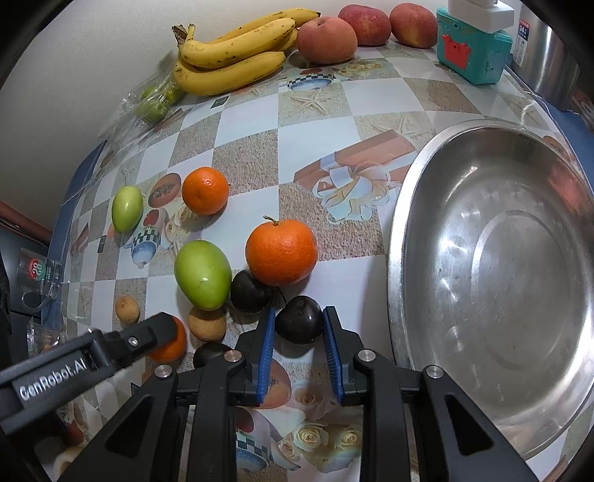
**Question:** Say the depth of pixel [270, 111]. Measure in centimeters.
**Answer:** Close to 19.1 cm.

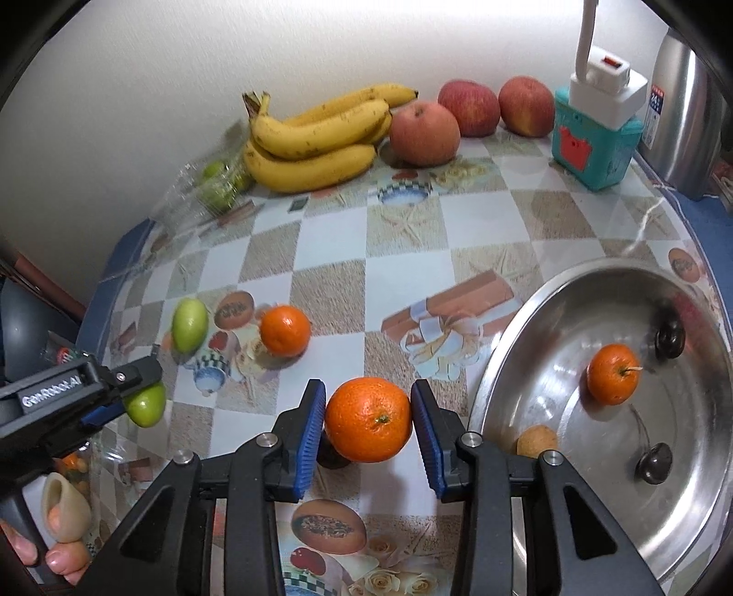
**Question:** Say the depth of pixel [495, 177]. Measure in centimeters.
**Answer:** Close to 22.5 cm.

